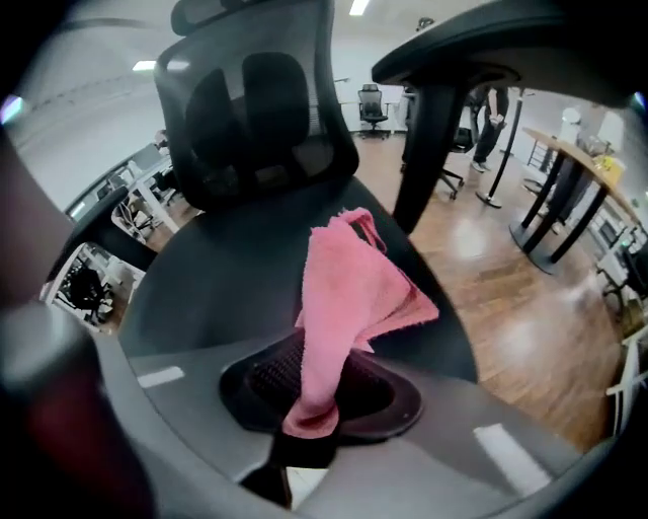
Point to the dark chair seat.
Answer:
(213, 284)

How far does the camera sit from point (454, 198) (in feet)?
3.362

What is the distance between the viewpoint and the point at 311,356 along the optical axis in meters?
0.083

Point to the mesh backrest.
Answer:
[253, 110]

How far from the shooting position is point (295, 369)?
0.263ft

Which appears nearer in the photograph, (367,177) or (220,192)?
(220,192)

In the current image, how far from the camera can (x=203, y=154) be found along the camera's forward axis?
0.834 feet

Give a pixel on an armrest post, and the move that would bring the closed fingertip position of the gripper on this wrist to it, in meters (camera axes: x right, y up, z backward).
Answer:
(426, 141), offset (0.115, 0.175, -0.012)

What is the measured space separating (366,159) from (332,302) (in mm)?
2181

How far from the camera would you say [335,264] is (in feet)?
0.316

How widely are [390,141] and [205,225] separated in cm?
322.5

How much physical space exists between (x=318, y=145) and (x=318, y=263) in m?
0.303

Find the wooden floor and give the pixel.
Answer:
[506, 253]

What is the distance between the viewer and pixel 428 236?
824 millimetres

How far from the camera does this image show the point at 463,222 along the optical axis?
849 mm

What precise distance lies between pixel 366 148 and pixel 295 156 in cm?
247.5

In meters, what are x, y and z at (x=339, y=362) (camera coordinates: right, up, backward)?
(0.009, -0.061, -0.079)

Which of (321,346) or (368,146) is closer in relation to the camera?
(321,346)

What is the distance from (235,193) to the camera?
342 millimetres

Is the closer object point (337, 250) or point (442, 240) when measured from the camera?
point (337, 250)

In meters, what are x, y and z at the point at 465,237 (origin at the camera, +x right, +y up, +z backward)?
(0.901, 0.131, -0.764)

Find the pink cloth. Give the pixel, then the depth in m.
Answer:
(348, 295), 0.094 m
